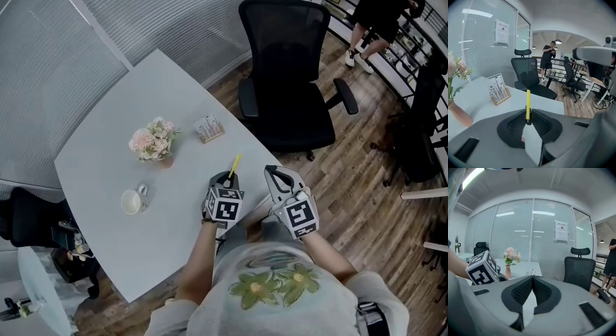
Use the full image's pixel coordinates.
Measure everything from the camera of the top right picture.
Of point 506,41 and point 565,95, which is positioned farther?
point 565,95

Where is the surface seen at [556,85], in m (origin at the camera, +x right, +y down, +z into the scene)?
(0.972, 0.058, 1.873)

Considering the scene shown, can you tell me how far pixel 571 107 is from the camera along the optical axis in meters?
0.979

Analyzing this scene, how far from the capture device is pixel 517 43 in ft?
3.616

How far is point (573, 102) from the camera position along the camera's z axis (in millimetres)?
1124

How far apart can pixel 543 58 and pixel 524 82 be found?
144.2 cm

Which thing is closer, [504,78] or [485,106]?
[485,106]

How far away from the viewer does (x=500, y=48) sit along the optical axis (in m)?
0.737

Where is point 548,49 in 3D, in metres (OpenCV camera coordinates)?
(0.611, -1.257, 1.596)

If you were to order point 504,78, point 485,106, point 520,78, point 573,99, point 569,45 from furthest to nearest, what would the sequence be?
point 569,45, point 573,99, point 504,78, point 520,78, point 485,106

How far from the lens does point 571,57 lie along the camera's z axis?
467.2 centimetres

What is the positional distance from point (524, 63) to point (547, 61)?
125.0 cm

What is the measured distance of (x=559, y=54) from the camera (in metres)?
5.105

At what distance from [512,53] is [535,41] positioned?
4903mm

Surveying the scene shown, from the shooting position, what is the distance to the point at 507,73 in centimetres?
110.6

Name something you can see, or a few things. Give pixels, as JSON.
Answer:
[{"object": "knife", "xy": [528, 102]}]

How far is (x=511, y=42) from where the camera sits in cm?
90.6

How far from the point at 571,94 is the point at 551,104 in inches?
60.11
